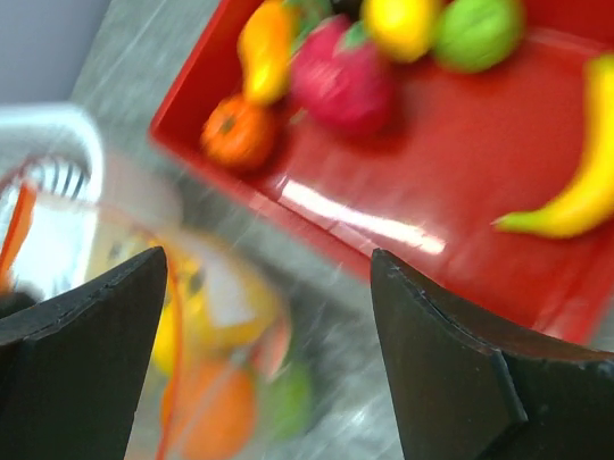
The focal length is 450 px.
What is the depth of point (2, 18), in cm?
62.2
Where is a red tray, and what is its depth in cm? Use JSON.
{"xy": [489, 144], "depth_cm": 40.4}
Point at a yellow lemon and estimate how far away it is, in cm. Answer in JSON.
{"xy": [403, 7], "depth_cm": 40.7}
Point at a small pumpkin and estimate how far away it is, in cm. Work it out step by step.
Pixel: (241, 130)
Opposite edges: (210, 118), (271, 153)
Size in pixels = √((271 - 210)² + (153 - 118)²) = 70 px
Actual size ≈ 7.8 cm
Distance from the camera = focal length · actual size / size in pixels = 450 · 7.8 / 70 = 50.1 cm
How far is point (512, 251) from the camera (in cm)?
37.8
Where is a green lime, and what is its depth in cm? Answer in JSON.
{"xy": [287, 396], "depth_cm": 39.2}
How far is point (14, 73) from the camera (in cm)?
65.5
